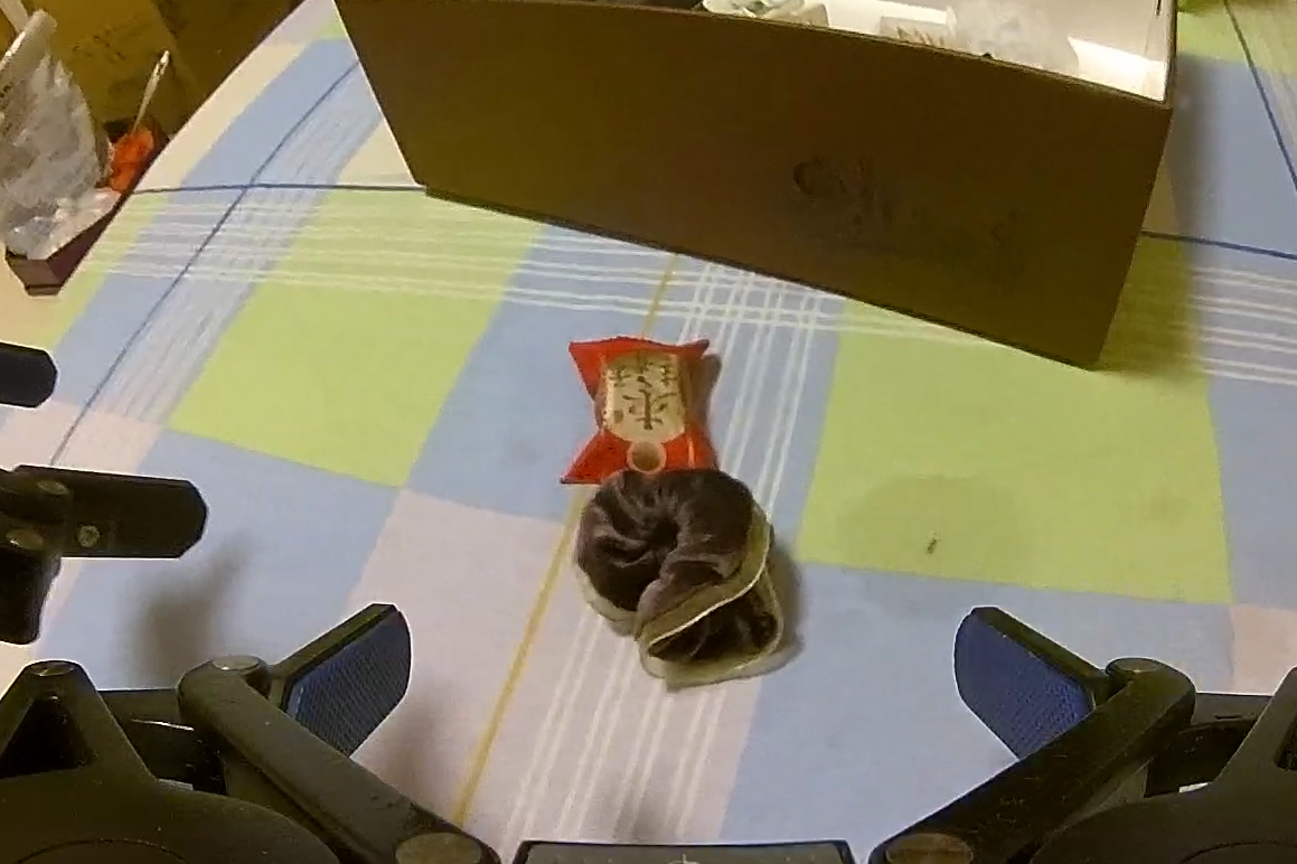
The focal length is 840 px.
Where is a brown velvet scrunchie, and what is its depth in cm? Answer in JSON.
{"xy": [675, 550], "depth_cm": 23.3}
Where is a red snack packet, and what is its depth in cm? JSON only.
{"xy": [644, 383], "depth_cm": 28.2}
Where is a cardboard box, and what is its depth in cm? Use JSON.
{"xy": [967, 191], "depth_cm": 25.6}
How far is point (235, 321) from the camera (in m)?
0.383
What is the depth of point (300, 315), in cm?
37.7
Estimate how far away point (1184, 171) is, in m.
0.343
